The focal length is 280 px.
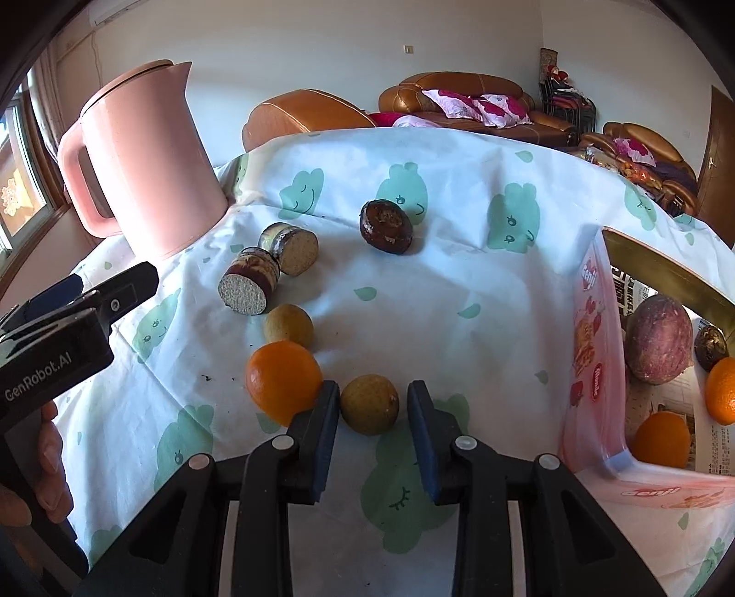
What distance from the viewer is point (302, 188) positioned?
24.1 centimetres

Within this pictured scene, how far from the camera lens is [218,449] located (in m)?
0.114

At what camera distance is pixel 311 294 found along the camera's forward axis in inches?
6.95

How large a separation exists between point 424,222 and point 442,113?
7.293ft

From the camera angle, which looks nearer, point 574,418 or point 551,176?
point 574,418

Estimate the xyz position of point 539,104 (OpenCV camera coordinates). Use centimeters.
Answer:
(216.1, -271.7, 234.3)

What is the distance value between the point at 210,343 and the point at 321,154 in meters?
0.193

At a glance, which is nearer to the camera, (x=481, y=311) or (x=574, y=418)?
(x=574, y=418)

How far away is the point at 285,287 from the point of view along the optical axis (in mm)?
185

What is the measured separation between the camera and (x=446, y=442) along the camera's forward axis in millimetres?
78

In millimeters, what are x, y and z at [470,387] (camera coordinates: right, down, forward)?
(45, 32, 119)

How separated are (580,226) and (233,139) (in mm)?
2253

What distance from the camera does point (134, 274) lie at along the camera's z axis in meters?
0.098

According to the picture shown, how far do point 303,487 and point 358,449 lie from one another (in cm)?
5.3

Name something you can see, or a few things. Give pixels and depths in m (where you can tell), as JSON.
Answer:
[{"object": "purple fruit", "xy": [659, 338]}, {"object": "pink tin box", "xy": [593, 368], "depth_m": 0.096}, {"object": "pink kettle", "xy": [138, 156]}, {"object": "dark brown fruit", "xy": [385, 226], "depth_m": 0.184}, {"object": "small brown-yellow round fruit", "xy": [370, 404], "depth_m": 0.108}, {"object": "orange", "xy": [283, 381], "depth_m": 0.108}]

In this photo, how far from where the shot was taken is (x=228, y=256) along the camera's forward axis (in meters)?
0.211

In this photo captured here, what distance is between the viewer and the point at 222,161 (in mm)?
1682
